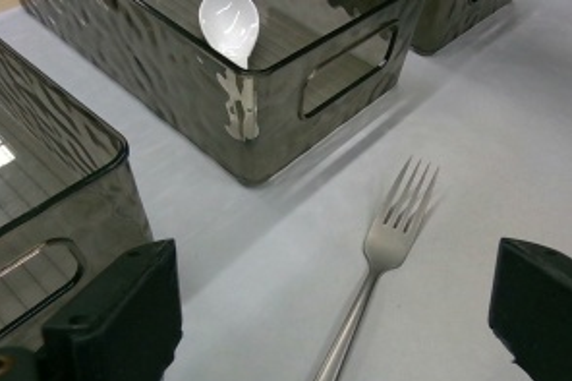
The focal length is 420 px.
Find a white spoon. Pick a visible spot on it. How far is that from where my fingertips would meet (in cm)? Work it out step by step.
Where the fingertips would meet: at (339, 260), depth ≈ 11.4 cm
White spoon: at (225, 22), depth ≈ 29.5 cm
Ahead = object depth - fingertip depth = 29.5 - 11.4 = 18.1 cm
Right of the fingertips ≈ -6.5 cm
Down from the fingertips ≈ -15.6 cm
Straight-line distance = √(ahead² + right² + down²) = √(18.1² + (-6.5)² + (-15.6)²) = 24.8 cm
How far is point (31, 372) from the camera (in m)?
0.059
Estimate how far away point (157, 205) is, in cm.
22.6
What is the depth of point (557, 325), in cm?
7.8
